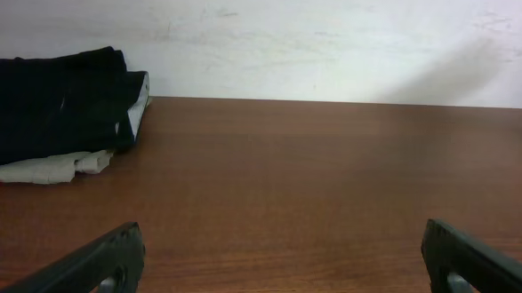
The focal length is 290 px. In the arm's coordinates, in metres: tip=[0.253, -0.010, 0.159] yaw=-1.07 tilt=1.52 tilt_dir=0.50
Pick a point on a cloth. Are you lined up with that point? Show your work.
Cloth: pixel (50, 170)
Spot straight below the gripper: below the image
Offset right in the image ≈ -0.270 m
Offset up in the image ≈ 0.211 m
Image right, in the arm's axes = (cos(yaw), sin(yaw)) = (cos(-1.07), sin(-1.07)) = (0.480, -0.877)
Image up, in the arm's axes = (-sin(yaw), cos(yaw)) = (0.877, 0.480)
Move = offset right · image right + offset up · image up = -0.270 · (0.480, -0.877) + 0.211 · (0.877, 0.480) = (0.055, 0.338) m
New position = tip + move = (0.253, -0.010) + (0.055, 0.338) = (0.308, 0.328) m
Length of the move = √(0.055² + 0.338²) = 0.342 m
Lined up (within 0.02 m)? 0.342 ≥ 0.02, so no
